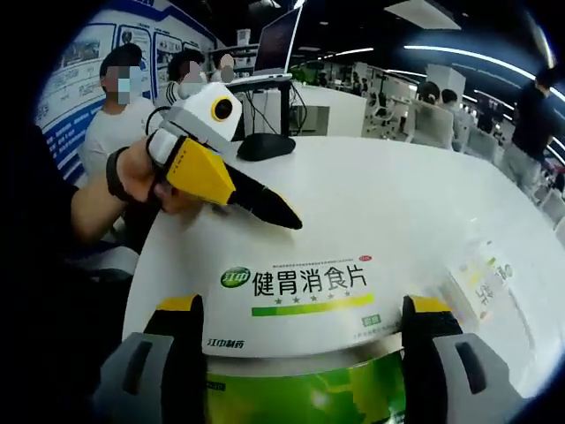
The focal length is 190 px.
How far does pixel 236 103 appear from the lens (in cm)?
16.8

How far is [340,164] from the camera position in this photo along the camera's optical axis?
30.1 centimetres

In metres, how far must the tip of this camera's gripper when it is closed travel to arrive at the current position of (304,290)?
0.010

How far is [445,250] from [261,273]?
0.653 ft

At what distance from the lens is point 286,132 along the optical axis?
2.380 ft

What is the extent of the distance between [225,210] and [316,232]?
0.348 feet

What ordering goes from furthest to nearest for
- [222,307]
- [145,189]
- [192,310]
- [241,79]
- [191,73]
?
[241,79] > [145,189] > [191,73] > [222,307] > [192,310]

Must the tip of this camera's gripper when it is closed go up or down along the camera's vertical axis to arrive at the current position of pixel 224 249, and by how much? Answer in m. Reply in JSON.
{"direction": "up", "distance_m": 0.024}

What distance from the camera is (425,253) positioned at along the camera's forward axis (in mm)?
165

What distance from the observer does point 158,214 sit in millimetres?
193

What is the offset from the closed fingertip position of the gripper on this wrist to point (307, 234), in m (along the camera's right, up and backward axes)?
(-0.005, 0.037, -0.054)

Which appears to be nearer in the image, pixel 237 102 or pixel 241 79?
pixel 237 102

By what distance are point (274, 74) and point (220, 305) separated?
1.736ft

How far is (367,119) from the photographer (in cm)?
299.1

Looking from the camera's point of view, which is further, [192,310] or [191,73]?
[191,73]

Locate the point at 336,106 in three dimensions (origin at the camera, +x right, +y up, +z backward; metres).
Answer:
(0.335, 1.036, -1.539)

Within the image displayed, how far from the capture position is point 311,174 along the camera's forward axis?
27.0 centimetres

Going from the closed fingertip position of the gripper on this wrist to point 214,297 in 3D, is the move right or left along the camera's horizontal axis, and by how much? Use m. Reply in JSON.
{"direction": "left", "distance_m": 0.077}

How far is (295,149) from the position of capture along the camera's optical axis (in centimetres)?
33.8

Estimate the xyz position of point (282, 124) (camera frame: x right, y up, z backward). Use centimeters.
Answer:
(-7.9, 37.6, -70.2)

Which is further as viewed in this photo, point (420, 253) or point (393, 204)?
point (393, 204)

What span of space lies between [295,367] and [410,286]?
11.4 centimetres

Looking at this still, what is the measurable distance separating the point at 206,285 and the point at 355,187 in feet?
0.708

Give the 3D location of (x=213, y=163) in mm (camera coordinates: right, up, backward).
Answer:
(-43, 25, -82)

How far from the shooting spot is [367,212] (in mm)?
211

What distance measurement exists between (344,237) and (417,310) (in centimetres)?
11.0

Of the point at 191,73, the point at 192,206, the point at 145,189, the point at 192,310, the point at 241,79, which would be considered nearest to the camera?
the point at 192,310
